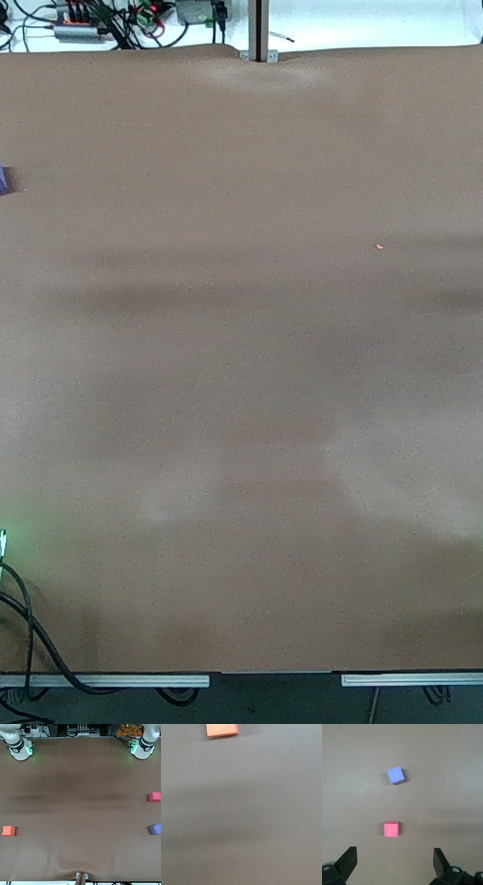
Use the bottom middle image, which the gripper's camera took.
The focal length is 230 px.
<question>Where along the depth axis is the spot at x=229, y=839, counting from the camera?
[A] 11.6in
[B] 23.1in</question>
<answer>B</answer>
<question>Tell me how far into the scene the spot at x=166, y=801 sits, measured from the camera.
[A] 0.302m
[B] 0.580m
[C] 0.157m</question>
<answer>B</answer>
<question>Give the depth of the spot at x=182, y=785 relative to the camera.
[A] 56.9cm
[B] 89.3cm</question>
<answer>A</answer>
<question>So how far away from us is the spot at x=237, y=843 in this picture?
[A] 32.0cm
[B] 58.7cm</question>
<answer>B</answer>
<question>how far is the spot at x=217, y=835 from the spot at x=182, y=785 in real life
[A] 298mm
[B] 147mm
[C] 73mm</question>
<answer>B</answer>
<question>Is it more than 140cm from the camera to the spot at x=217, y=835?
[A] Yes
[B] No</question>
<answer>B</answer>
